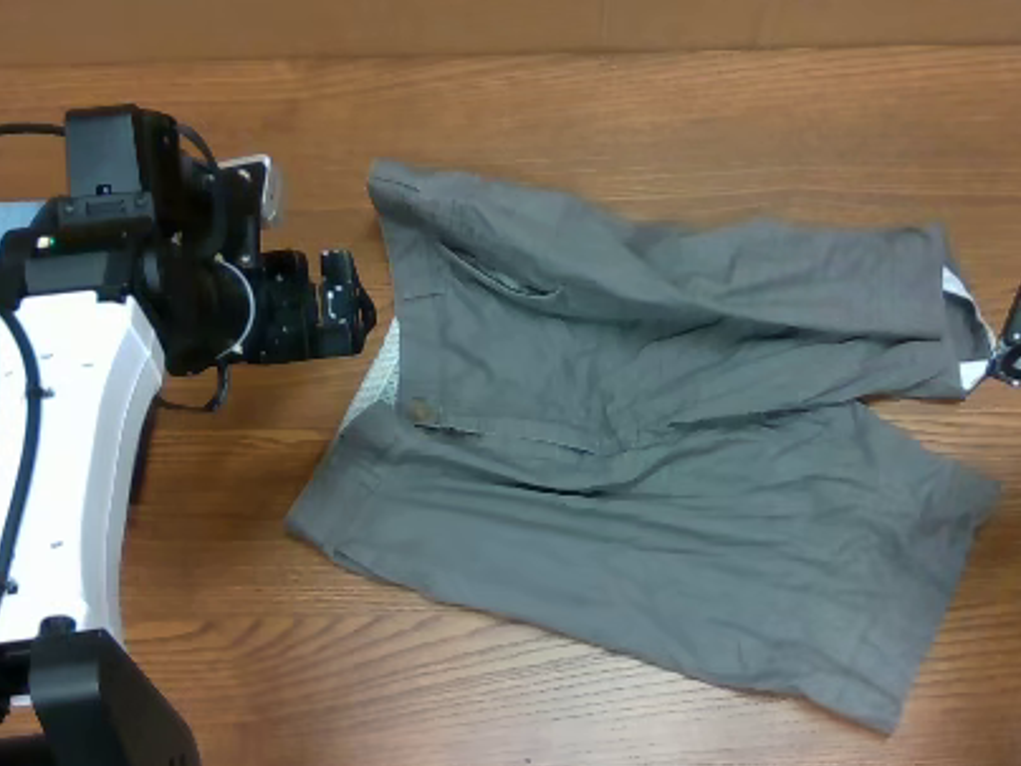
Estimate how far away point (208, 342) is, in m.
0.67
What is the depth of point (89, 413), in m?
0.49
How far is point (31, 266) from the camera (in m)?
0.54
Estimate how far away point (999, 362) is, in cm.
67.7
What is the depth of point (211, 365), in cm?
73.1
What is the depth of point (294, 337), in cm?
71.3
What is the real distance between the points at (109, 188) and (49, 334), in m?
0.12
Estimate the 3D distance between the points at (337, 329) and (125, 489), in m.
0.24
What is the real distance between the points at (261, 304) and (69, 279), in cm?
17.8
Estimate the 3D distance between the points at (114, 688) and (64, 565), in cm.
5.6
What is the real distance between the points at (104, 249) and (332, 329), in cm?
19.5
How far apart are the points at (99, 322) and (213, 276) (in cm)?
15.5
